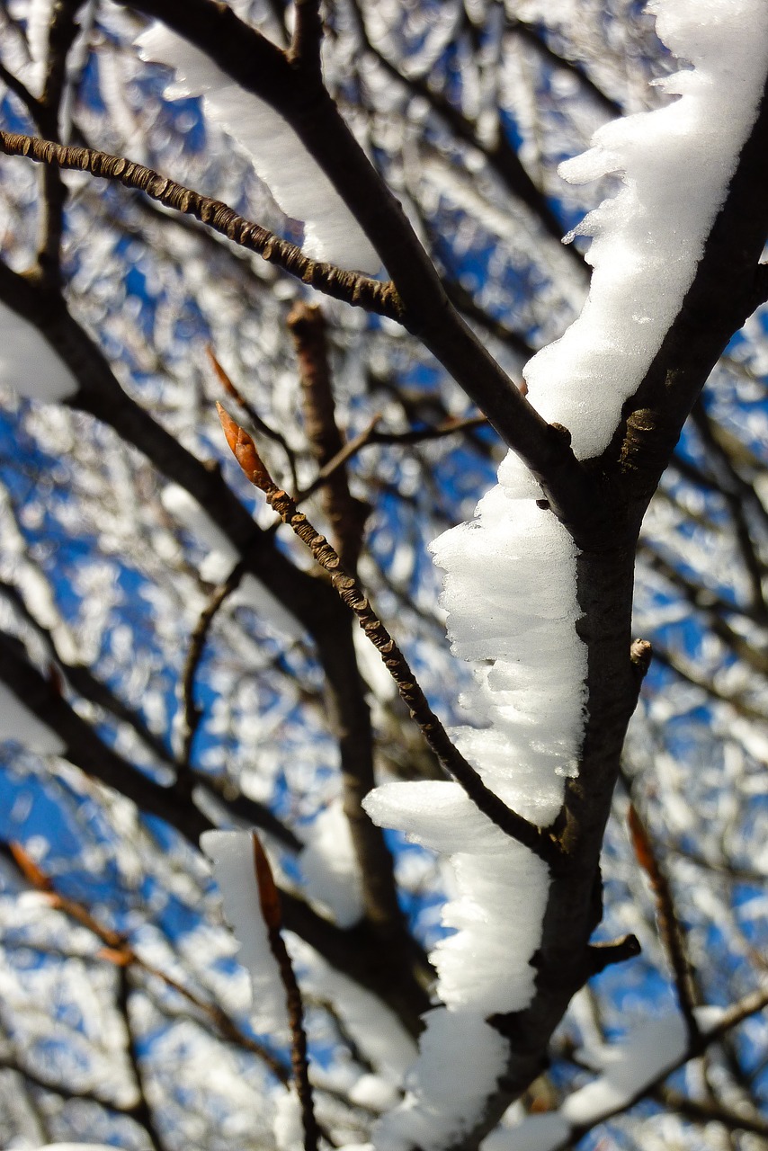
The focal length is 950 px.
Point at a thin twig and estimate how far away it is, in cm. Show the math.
Location: (389, 653)
Edges: (220, 404), (551, 863)
Span in the image = √((551 - 220)² + (863 - 404)²) = 566 px
Real span ≈ 9.3 cm
Depth = focal length × real span / span in the image = 950 × 9.3 / 566 = 15.6 cm
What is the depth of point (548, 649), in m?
0.169
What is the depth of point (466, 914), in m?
0.208
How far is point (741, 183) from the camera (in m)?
0.138
